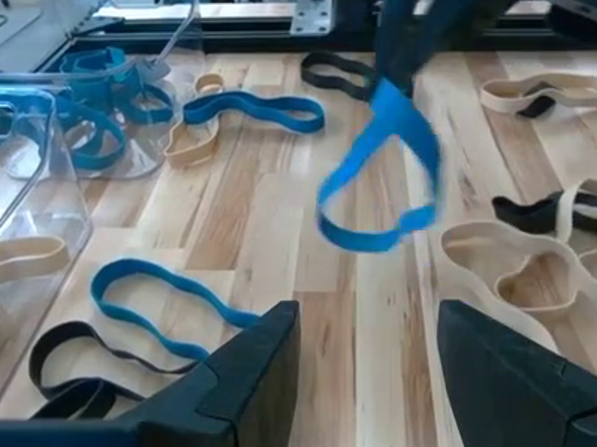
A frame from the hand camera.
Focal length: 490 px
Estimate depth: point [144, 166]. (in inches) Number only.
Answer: 18.1
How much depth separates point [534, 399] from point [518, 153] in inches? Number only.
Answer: 14.8
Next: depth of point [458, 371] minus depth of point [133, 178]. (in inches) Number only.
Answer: -14.1
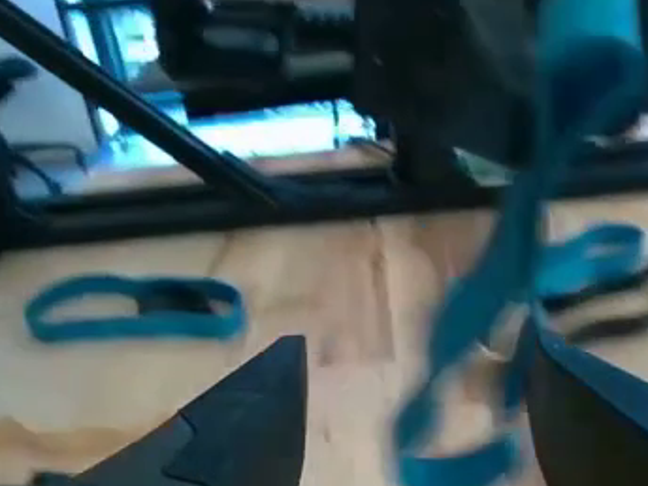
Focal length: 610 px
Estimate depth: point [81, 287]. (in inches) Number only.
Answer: 17.4
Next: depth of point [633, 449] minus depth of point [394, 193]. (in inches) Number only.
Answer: -16.7
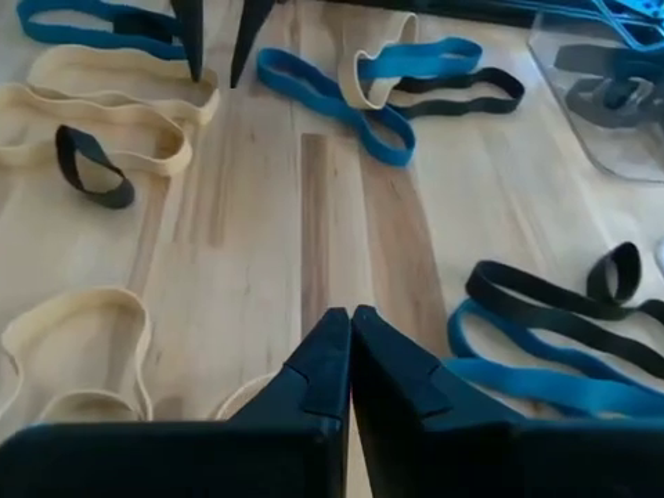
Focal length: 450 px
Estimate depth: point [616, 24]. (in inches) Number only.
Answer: 14.1
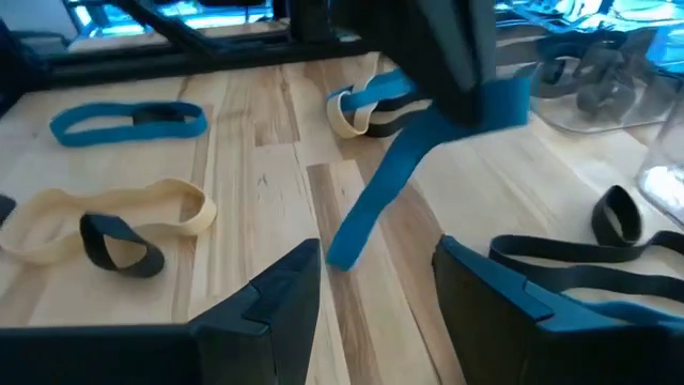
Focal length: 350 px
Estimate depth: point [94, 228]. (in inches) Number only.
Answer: 8.5
